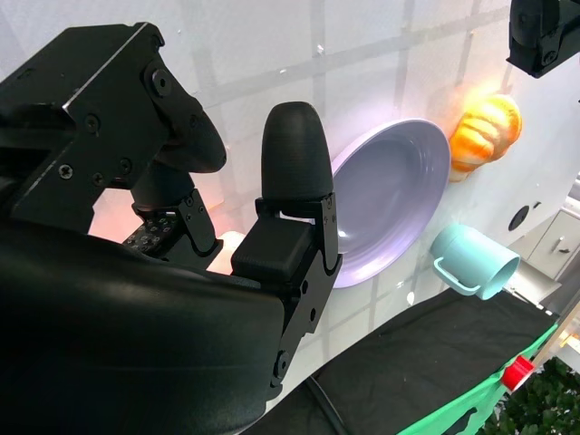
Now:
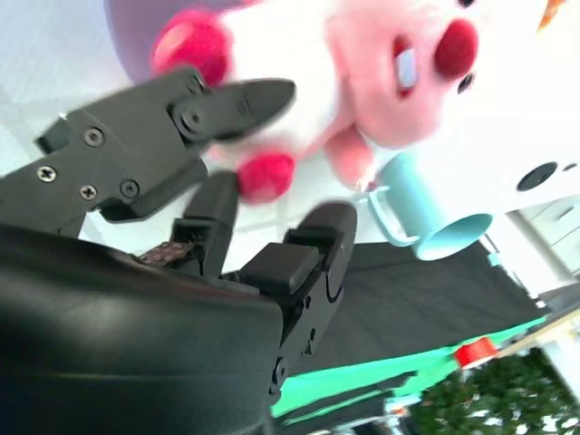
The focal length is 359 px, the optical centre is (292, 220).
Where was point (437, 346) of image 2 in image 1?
[487, 375]
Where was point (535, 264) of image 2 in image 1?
[520, 281]
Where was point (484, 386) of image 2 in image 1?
[518, 418]
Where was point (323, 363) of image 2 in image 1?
[404, 421]
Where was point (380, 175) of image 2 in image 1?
[431, 251]
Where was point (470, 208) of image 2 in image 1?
[507, 257]
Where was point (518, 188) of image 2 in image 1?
[509, 229]
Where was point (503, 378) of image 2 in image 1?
[533, 402]
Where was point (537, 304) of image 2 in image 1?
[547, 312]
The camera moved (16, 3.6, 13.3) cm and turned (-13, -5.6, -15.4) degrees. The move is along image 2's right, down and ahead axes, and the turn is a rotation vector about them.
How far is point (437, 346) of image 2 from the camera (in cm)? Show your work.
In image 1: (487, 375)
Lens distortion: small
Corrected for the turn = (487, 375) rotated by (13, 5.6, 15.4) degrees = (479, 340)
Parallax in x = 479 - 437 = 42 px
Pixels from centre = 479 - 292 = 187 px
Depth = (focal length × move right - pixels from centre × move ahead) / parallax = (359 × 16 - 187 × 13.3) / 42 = (5744 - 2487.1) / 42 = 3256.9 / 42 = 77.5 cm
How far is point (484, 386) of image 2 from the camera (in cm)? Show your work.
In image 1: (518, 418)
Lens distortion: small
Corrected for the turn = (518, 418) rotated by (13, 5.6, 15.4) degrees = (492, 383)
Parallax in x = 492 - 484 = 8 px, too small to triangulate
Estimated depth ≈ 340.2 cm
